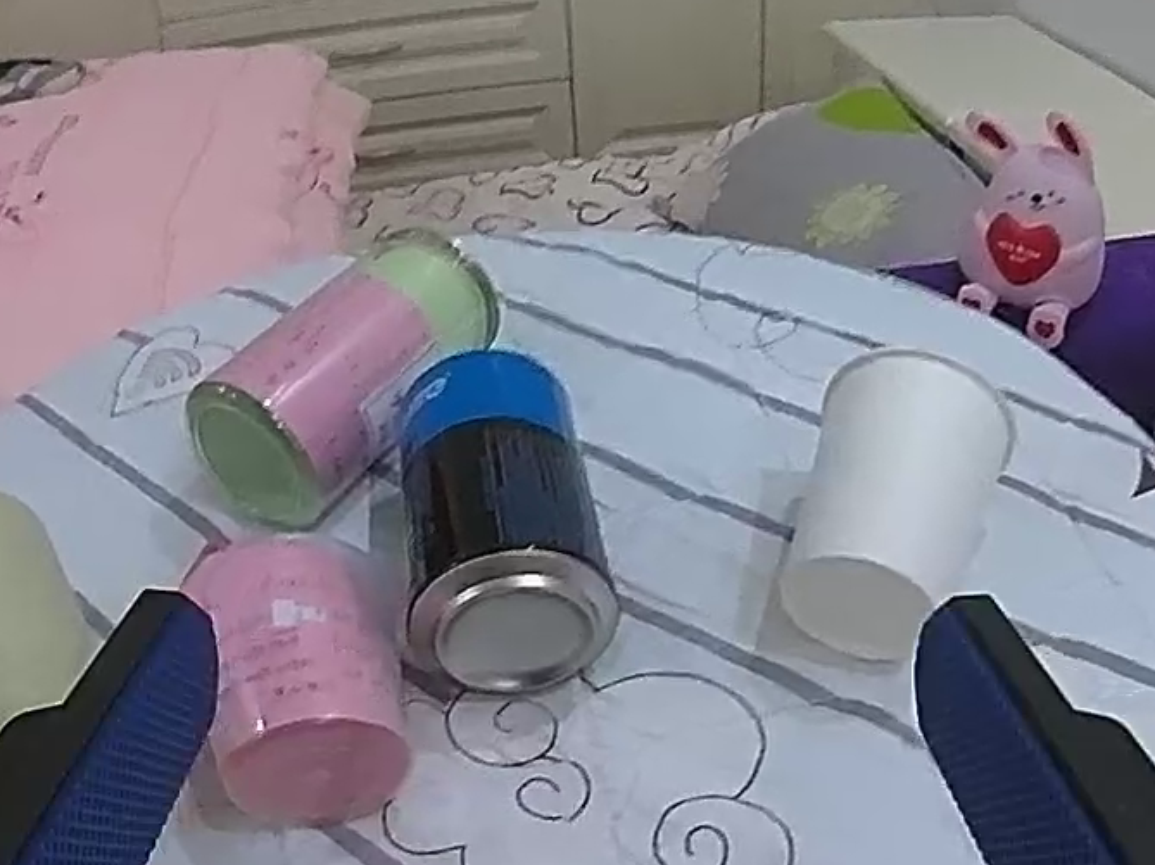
Which side of the blue-black can at (508,568), right or left from the camera's view, can a gripper come in from sideways with no risk of bumping the small pink can at (306,741)? right
Compared with the blue-black can at (508,568), which side edge of the frame is the small pink can at (306,741) closer to, right or left? left
